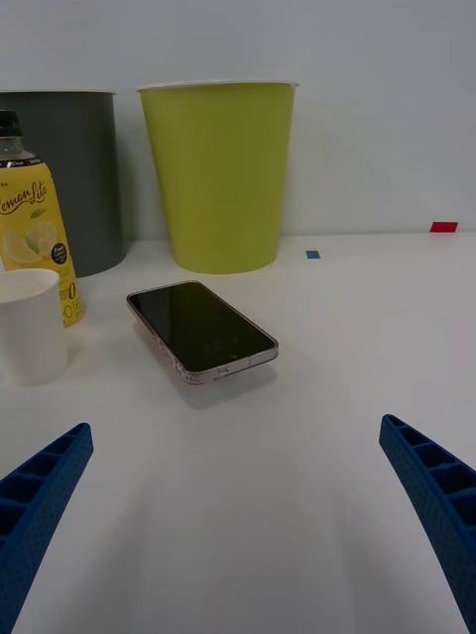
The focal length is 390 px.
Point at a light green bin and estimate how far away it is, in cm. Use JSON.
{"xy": [219, 173], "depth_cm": 47.1}
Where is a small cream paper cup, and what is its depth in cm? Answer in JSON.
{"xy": [30, 324], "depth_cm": 29.8}
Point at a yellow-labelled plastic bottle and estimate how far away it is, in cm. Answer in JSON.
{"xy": [33, 239], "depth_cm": 36.2}
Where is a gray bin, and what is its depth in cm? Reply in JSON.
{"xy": [61, 179], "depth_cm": 47.6}
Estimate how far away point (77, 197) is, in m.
0.498
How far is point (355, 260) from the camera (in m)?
0.572
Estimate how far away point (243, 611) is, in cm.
17.5
